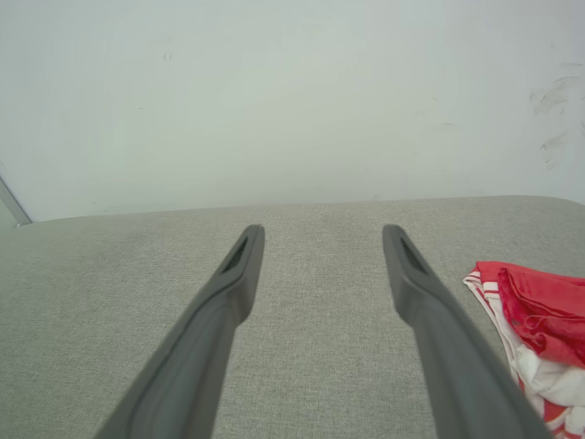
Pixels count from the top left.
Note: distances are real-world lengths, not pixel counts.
A straight line from the spot at <177, 198> to the spot at <121, 342> would be 53.5 cm long.
The spot at <322, 18> is at a depth of 51.4 cm.
Between the spot at <158, 280> and the spot at <35, 383>, the object deeper in the scene is the spot at <158, 280>.
Going straight from the spot at <322, 292> to the spot at <158, 280> covers 20.3 cm.
The distance between the lens and the spot at <121, 342> is 30.0 cm.
In camera coordinates, the spot at <177, 198> has a depth of 79.0 cm.
